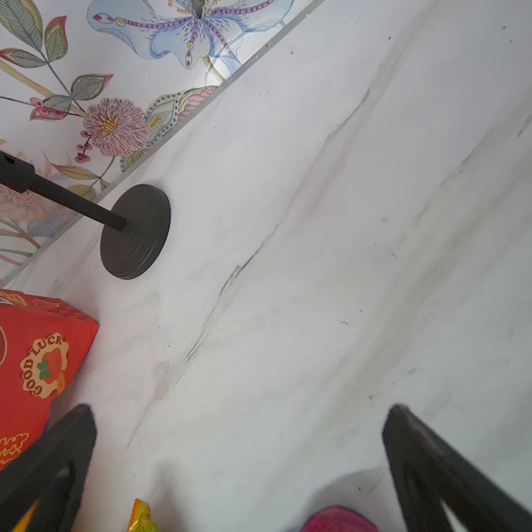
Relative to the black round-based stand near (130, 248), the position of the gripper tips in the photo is lower.
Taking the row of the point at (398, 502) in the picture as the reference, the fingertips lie above it.
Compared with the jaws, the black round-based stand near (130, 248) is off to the left.
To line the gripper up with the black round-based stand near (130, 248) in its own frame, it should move 12 centimetres to the left and 7 centimetres down.
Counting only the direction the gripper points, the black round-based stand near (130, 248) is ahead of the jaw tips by 25 centimetres.
